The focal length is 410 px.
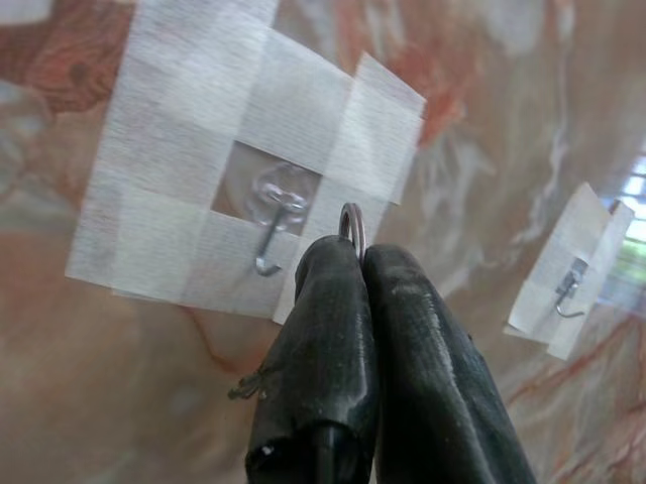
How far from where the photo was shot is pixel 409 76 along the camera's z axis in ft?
0.470

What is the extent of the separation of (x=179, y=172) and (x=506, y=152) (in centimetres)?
14.3

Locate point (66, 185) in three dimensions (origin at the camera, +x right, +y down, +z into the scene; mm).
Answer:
(-64, -14, 102)

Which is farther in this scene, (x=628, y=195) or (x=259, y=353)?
(x=628, y=195)

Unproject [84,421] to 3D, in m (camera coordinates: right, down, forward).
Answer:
(-0.071, 0.055, 0.122)

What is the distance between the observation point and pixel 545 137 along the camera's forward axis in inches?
7.68

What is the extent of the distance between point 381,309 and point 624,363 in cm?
42.0

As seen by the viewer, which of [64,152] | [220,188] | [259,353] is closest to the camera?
[64,152]

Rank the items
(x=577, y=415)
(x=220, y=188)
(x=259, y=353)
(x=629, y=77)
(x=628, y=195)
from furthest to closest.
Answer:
(x=577, y=415), (x=628, y=195), (x=629, y=77), (x=259, y=353), (x=220, y=188)

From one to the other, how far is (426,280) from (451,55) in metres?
0.109

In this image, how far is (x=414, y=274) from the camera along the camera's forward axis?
7.7 cm

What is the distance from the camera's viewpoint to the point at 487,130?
0.172 metres

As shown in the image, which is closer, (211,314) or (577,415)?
(211,314)

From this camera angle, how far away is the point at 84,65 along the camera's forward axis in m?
0.096

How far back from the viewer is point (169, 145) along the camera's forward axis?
11.0 centimetres

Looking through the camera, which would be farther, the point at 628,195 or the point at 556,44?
the point at 628,195

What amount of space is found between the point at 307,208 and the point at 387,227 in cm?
3.8

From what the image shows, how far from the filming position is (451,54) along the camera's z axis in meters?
0.150

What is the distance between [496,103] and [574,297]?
17.0cm

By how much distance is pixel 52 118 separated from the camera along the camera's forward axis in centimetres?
9.6

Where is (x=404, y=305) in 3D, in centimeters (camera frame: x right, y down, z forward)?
(1.4, 1.1, 6.7)

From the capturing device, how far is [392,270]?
78 millimetres

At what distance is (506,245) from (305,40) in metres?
0.146
